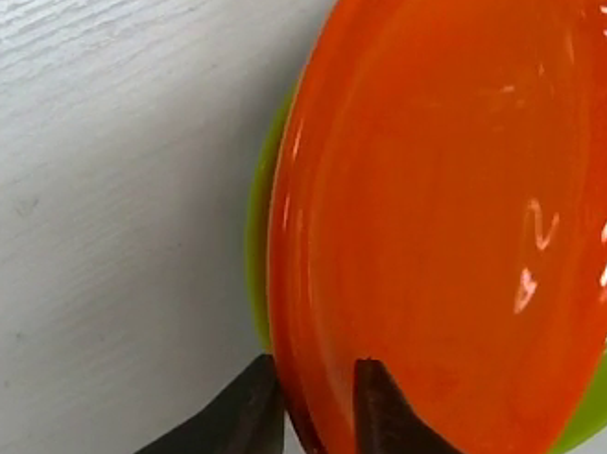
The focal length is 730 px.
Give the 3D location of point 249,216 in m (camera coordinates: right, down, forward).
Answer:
(-0.015, -0.002, 0.203)

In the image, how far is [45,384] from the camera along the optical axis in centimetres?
20.3

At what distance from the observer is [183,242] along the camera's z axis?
203 millimetres

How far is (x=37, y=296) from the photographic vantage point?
198mm

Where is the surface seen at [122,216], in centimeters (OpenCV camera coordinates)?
(-4.8, -0.2, 19.8)

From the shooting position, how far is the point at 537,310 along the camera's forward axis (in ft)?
0.62

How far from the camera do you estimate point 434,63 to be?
174 mm

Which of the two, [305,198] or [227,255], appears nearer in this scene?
[305,198]

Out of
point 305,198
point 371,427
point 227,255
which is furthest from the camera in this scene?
point 227,255

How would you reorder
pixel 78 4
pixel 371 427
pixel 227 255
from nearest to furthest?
pixel 371 427 → pixel 78 4 → pixel 227 255

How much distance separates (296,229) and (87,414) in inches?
3.76

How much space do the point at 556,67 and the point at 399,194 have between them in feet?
0.17

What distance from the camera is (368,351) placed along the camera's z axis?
0.553 ft

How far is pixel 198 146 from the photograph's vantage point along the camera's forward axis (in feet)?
0.65

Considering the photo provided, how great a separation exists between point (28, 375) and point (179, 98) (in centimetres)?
8.6

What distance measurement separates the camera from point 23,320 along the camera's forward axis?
198 mm

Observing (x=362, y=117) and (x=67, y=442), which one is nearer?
(x=362, y=117)

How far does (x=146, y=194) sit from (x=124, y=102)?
2.4cm

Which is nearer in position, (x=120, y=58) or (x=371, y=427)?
(x=371, y=427)

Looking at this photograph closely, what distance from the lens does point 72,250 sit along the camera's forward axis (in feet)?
0.65

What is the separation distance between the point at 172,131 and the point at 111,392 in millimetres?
76

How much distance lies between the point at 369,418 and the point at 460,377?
8.4 cm

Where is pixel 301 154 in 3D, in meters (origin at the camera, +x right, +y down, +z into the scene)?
(0.000, -0.015, 0.158)
